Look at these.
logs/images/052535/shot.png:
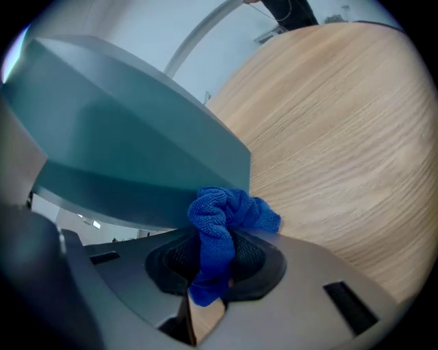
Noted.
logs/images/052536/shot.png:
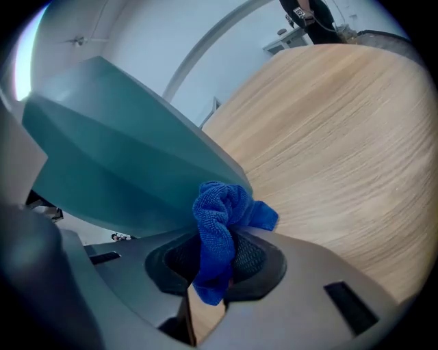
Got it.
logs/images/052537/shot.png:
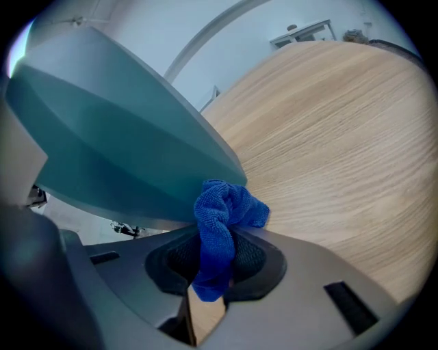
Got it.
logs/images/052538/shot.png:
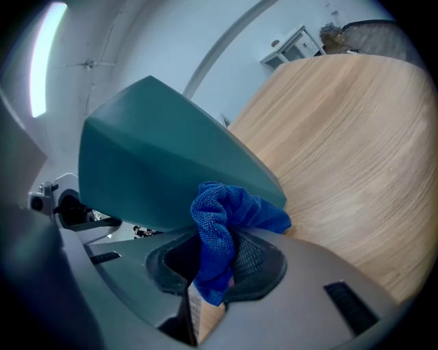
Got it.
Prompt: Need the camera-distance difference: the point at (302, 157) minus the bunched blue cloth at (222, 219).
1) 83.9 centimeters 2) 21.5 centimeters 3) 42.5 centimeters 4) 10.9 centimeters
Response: 4

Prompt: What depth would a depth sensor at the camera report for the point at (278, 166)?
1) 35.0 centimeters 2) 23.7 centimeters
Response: 2

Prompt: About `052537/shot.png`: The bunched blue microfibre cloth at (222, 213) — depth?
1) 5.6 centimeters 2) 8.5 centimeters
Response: 2

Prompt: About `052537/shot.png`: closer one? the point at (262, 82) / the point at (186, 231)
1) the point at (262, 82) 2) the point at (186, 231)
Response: 2

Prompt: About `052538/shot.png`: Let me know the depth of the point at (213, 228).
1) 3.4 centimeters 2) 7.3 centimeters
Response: 2

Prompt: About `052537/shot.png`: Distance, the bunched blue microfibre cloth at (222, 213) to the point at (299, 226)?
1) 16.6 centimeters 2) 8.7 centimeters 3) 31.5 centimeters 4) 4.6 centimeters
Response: 2

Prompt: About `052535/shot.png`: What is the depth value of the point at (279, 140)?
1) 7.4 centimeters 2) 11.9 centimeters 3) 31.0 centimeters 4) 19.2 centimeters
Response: 2

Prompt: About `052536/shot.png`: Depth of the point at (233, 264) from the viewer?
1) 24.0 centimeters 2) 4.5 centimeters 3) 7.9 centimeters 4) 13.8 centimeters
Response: 3

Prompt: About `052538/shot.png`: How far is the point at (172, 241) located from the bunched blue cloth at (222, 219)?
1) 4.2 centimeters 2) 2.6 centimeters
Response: 1

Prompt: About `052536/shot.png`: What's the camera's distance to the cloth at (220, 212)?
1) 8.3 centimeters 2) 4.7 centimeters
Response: 1

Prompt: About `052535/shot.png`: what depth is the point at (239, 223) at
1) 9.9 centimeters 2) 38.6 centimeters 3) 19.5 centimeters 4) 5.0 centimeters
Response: 1

